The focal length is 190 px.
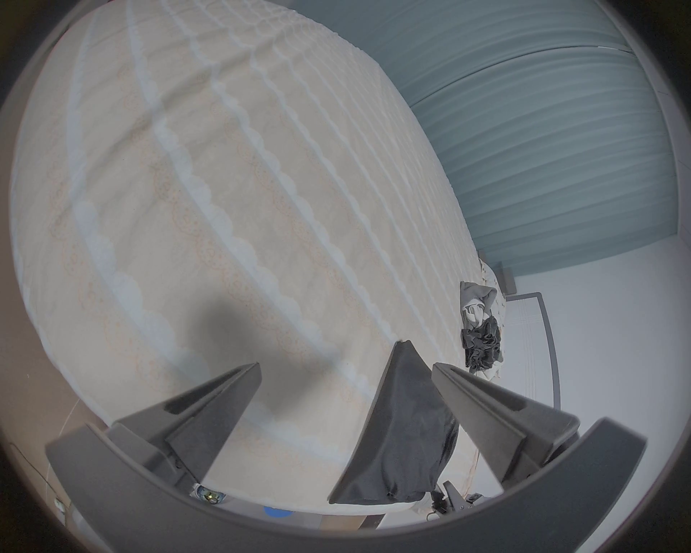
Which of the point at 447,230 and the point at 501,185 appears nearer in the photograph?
the point at 447,230

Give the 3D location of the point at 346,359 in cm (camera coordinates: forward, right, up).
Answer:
(17.7, 0.2, -8.2)

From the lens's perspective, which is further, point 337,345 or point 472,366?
point 472,366

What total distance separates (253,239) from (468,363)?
2.225 feet

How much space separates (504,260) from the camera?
4.711 feet

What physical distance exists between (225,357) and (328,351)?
0.089 meters

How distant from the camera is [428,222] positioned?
1.455 ft

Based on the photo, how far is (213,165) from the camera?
0.379 feet

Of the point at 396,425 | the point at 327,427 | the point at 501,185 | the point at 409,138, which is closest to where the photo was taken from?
the point at 327,427

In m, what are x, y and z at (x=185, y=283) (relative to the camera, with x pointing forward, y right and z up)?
(0.095, -0.099, -0.004)

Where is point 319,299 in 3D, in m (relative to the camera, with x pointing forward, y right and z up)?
(0.168, -0.022, -0.020)

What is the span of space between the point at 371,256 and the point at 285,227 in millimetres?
119

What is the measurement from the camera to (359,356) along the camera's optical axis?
0.190 meters

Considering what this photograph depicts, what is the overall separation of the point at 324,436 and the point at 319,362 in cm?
7.4

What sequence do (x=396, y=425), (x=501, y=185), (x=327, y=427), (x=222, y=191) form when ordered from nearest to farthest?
(x=222, y=191) < (x=327, y=427) < (x=396, y=425) < (x=501, y=185)

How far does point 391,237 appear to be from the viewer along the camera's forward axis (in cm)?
28.3

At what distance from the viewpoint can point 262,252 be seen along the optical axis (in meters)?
0.138

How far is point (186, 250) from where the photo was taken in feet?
0.322

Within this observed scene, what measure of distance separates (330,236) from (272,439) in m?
0.190

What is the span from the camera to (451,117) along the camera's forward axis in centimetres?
95.8

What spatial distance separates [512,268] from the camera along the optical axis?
141.6 cm

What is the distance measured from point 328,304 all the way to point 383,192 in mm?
222

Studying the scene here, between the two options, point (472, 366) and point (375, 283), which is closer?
point (375, 283)
